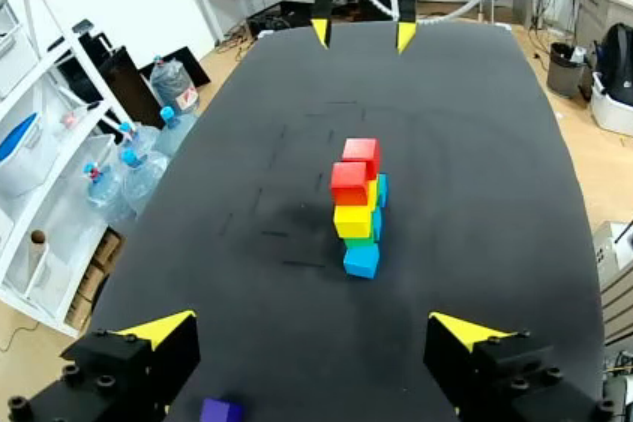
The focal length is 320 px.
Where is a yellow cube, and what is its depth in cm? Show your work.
Position in the image: (353, 218)
Opposite edges: (333, 221), (371, 221)
Apparent size = 371 - 333 = 38 px
Real size ~ 3.4 cm
Distance from the camera = focal length * real size / apparent size = 320 * 3.4 / 38 = 28.6 cm
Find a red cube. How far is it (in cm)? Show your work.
Position in the image: (350, 183)
Opposite edges: (348, 162), (348, 204)
Apparent size = 204 - 162 = 42 px
Real size ~ 3.8 cm
Distance from the camera = focal length * real size / apparent size = 320 * 3.8 / 42 = 29.0 cm
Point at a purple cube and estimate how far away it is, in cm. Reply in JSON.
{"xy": [224, 416], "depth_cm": 25.1}
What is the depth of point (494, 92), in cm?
47.2
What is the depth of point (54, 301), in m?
1.13
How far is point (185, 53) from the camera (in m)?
2.00
